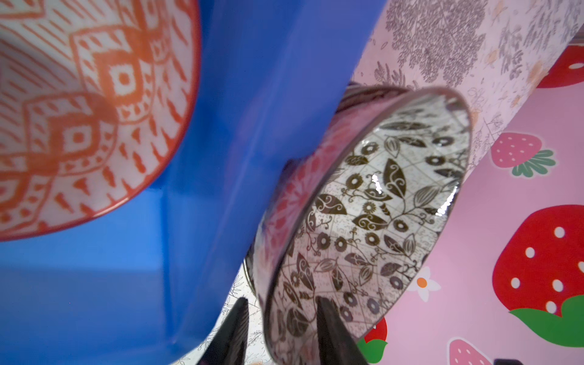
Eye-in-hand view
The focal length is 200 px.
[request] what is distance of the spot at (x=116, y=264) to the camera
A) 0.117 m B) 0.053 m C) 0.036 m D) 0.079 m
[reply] D)
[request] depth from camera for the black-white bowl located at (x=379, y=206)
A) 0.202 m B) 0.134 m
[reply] B)
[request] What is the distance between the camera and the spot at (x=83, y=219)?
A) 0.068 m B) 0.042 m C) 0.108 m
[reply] A)
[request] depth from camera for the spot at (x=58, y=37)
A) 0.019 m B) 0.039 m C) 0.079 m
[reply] C)
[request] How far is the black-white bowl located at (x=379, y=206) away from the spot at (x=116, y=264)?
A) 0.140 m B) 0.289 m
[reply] A)
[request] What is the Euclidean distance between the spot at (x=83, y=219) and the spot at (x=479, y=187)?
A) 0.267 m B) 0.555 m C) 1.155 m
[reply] B)
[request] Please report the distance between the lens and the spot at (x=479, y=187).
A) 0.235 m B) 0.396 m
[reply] B)
